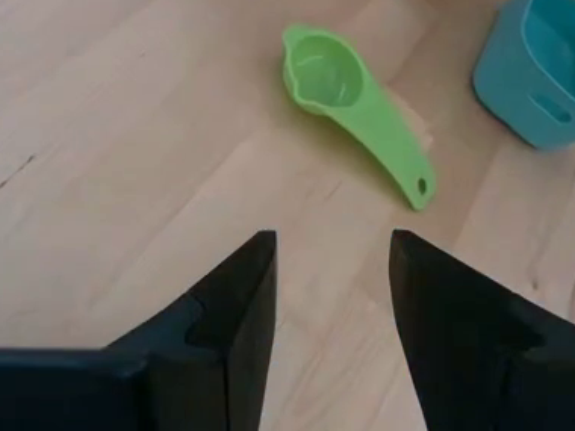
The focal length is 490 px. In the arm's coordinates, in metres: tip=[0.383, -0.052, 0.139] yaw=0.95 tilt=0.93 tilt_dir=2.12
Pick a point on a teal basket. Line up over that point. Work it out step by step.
Teal basket: pixel (569, 24)
Spot straight below the gripper: (165, 333)
Error right in the image ≈ 0.315 m
Error up in the image ≈ 0.272 m
Image right, in the arm's axes = (cos(yaw), sin(yaw)) = (cos(0.95), sin(0.95)) = (0.582, 0.813)
Image up, in the arm's axes = (-sin(yaw), cos(yaw)) = (-0.813, 0.582)
Move = error right × image right + error up × image up = 0.315 × (0.582, 0.813) + 0.272 × (-0.813, 0.582) = (-0.038, 0.414) m
Target = tip + move = (0.383, -0.052) + (-0.038, 0.414) = (0.345, 0.362) m
Distance to move = √((-0.038)² + 0.414²) = 0.416 m
Already lined up (within 0.02 m)? 0.416 ≥ 0.02, so no
